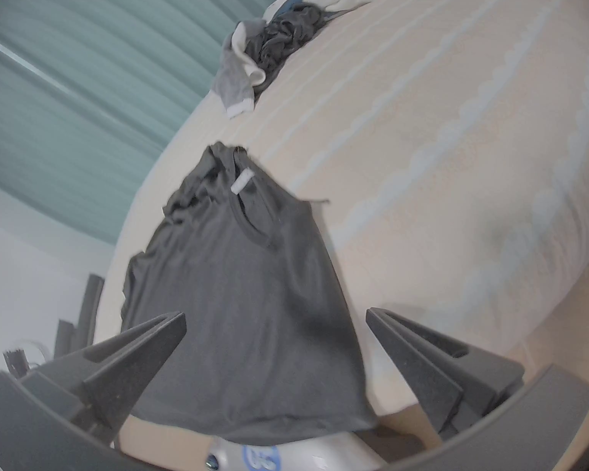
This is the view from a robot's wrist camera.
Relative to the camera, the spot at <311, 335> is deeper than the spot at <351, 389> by 0.025m.
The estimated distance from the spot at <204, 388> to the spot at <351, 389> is 0.150m.
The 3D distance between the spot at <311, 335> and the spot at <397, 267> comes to 0.064m.
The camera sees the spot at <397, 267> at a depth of 0.108m.
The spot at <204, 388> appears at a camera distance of 0.156m.
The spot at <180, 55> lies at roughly 0.929m from the camera.
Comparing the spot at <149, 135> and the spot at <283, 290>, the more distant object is the spot at <149, 135>.
